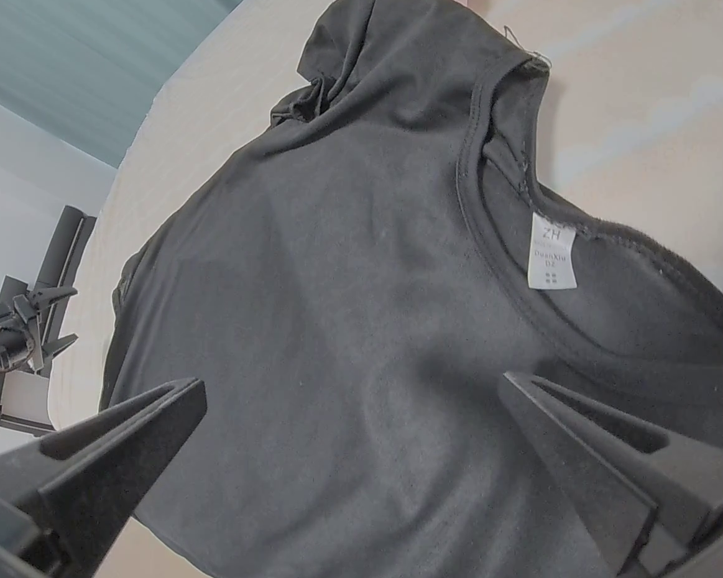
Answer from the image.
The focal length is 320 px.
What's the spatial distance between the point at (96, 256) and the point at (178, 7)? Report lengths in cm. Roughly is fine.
130 centimetres
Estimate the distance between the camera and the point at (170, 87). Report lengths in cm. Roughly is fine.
98 centimetres
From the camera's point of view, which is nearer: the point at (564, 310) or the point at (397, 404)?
The point at (564, 310)
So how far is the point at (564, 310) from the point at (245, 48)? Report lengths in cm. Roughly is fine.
70 centimetres
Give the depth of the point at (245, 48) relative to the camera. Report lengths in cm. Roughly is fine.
51 centimetres
